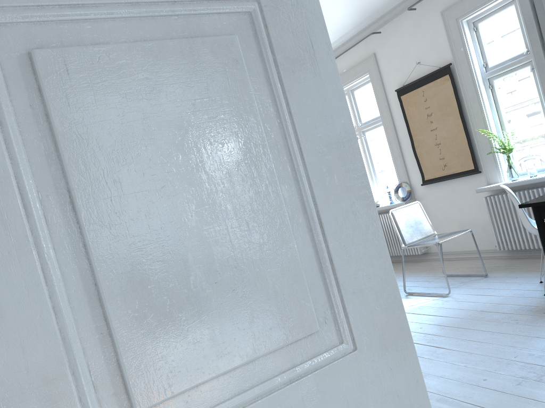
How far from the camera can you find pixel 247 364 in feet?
2.30

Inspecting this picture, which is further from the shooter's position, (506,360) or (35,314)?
(506,360)

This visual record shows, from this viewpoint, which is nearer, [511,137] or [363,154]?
[511,137]

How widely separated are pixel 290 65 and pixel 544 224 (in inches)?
97.6

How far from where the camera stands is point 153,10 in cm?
69

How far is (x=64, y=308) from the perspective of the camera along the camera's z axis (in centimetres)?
59

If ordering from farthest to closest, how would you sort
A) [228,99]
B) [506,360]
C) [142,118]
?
[506,360] > [228,99] > [142,118]

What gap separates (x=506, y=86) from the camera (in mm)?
4427

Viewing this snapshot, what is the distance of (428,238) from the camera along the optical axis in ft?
14.6

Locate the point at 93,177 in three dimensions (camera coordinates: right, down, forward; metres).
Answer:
(-0.24, -0.05, 0.62)

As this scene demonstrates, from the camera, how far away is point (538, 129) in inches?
168

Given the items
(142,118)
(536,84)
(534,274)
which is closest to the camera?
(142,118)

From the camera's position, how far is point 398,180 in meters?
5.70

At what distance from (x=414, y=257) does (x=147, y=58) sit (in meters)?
5.51

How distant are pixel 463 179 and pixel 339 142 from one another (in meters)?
4.53

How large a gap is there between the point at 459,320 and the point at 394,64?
10.4ft

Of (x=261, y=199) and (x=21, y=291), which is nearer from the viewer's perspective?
(x=21, y=291)

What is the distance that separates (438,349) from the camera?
2.93 m

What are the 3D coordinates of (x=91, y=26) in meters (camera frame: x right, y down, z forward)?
(-0.25, -0.26, 0.65)

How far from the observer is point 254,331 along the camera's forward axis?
0.70 m

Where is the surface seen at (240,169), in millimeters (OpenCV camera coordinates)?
(-49, -67, 724)

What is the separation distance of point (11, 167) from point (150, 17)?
0.96ft

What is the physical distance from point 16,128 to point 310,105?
44 cm
